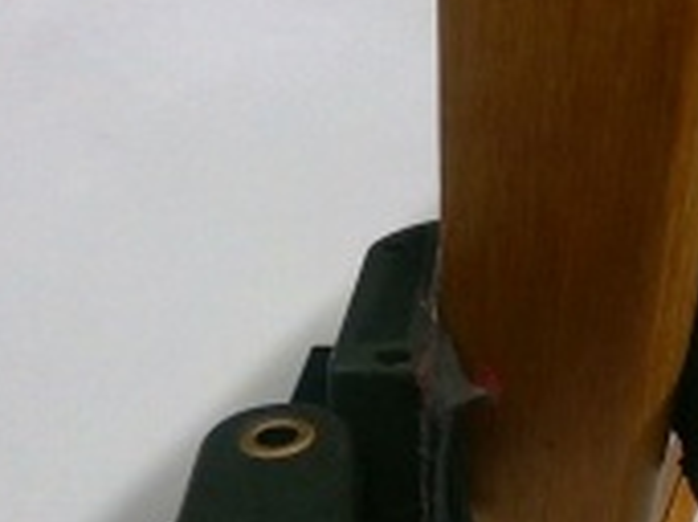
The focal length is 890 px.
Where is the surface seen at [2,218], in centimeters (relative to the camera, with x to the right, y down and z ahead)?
(-11.3, -1.4, 31.5)

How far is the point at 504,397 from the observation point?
0.08 metres

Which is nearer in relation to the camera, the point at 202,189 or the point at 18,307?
the point at 18,307

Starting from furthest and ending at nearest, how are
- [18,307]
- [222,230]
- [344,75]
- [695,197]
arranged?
[344,75], [222,230], [18,307], [695,197]

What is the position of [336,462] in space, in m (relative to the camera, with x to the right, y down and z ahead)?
(-0.001, 0.016, 0.069)

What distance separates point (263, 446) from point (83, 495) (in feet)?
0.59

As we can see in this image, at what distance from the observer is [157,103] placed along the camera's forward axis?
373mm

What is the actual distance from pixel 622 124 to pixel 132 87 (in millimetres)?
341

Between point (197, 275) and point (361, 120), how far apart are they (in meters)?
0.11

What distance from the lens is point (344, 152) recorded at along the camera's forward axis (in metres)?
0.35

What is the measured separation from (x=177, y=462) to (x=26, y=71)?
0.695ft

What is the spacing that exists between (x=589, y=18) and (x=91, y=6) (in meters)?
0.41

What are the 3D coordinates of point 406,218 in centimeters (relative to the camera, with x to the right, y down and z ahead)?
(2.2, -1.6, 32.7)

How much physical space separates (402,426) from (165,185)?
10.66 inches

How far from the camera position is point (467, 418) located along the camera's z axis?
85 millimetres

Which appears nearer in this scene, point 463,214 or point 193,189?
point 463,214

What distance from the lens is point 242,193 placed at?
332 millimetres

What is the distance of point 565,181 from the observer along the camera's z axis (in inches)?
2.66

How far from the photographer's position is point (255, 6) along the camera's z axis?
44.6 cm

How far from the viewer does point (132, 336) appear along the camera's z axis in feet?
0.91

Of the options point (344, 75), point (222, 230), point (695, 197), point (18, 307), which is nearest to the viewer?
point (695, 197)

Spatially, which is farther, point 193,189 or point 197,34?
point 197,34

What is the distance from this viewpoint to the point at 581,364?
0.249 ft
